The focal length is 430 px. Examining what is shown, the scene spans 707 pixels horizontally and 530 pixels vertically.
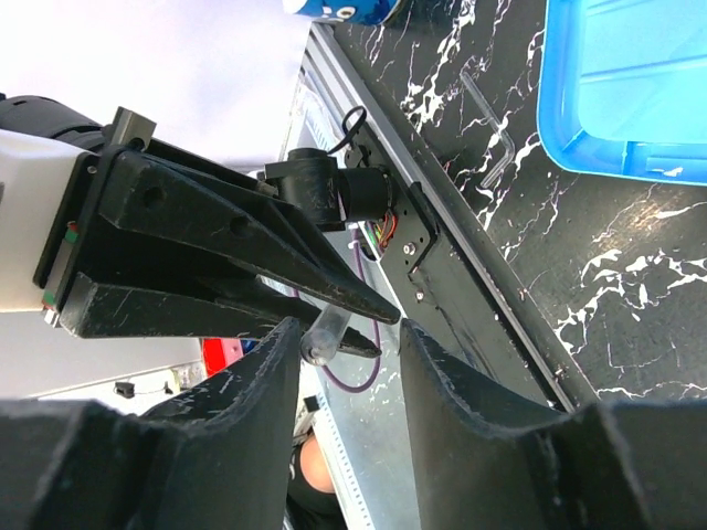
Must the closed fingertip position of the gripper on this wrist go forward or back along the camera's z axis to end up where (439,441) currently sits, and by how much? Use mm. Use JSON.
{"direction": "back", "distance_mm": 74}

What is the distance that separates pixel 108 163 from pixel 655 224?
30.0 centimetres

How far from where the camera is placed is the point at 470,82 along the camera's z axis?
0.388 meters

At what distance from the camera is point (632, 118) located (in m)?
0.267

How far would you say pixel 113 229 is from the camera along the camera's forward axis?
144 millimetres

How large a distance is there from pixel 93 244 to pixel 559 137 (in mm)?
299

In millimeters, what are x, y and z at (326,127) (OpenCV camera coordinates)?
(-47, -211, 641)

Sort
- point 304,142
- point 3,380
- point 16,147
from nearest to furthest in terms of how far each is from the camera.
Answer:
point 16,147 < point 304,142 < point 3,380

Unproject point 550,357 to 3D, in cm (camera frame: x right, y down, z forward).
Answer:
(16.6, 7.6, 37.2)

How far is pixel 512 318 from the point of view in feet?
1.310

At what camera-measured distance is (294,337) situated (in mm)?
122

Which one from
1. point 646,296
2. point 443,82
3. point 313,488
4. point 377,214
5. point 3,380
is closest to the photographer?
point 646,296

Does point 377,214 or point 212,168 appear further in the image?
point 377,214

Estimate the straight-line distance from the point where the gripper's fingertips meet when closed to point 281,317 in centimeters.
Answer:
4.1

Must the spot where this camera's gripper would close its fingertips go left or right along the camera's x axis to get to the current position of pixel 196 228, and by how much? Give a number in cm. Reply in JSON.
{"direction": "left", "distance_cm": 5.4}

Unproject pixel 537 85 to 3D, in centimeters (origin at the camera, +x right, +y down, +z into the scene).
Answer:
(13.8, -14.2, 33.0)

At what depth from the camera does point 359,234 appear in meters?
0.595

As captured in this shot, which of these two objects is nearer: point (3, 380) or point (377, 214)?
point (377, 214)

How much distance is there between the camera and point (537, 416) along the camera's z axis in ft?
0.131

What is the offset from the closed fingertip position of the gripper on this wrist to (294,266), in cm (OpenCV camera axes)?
(-2.3, -2.1, 2.1)

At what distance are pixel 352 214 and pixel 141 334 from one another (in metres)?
0.349

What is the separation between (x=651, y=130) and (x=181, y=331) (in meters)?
0.283

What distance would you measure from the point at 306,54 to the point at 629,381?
611 millimetres

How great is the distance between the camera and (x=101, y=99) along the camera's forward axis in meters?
0.603

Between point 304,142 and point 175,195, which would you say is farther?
point 304,142

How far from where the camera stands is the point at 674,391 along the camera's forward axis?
0.903 ft

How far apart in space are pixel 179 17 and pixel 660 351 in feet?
2.093
